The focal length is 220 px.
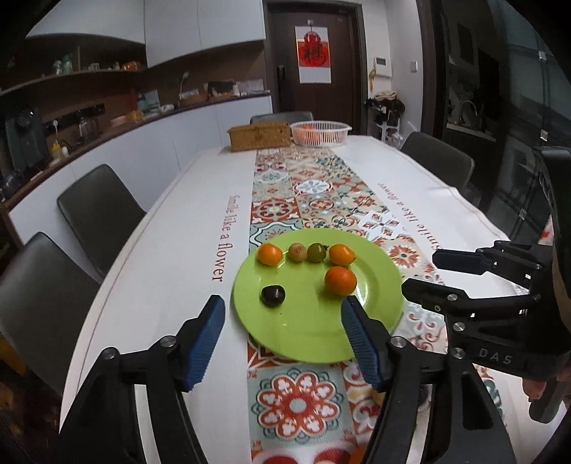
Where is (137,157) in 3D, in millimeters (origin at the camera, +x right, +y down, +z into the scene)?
(-899, -523, 1067)

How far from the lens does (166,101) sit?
1.562m

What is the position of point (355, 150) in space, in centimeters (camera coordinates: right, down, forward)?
(28.3, -35.9, 77.5)

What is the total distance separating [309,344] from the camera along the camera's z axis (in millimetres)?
210

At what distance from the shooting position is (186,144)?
163.8 cm

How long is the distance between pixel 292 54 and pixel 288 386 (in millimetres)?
2436

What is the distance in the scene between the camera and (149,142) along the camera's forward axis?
3.910 feet

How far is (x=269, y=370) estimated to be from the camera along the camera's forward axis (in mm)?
205

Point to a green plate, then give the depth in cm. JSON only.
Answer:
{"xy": [307, 332], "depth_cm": 23.1}

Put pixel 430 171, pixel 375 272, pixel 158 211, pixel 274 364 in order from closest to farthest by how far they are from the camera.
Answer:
pixel 274 364 < pixel 375 272 < pixel 158 211 < pixel 430 171

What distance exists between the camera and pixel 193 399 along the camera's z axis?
17.7 cm

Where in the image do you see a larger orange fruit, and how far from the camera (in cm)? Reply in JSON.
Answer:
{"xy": [340, 280], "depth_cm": 25.1}

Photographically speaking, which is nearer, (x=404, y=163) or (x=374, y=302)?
(x=374, y=302)

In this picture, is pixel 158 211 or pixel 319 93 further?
pixel 319 93

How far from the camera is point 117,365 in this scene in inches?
2.37

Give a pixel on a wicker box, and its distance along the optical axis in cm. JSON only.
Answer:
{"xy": [259, 136], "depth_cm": 82.6}

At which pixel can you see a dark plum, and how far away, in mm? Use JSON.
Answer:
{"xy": [273, 295], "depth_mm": 254}

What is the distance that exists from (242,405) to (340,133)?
0.939 m

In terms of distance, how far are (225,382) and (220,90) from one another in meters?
2.065

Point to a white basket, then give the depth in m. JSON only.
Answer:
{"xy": [320, 133], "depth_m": 0.799}

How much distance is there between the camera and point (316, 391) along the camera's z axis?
18.2 cm

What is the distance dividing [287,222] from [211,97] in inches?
70.38
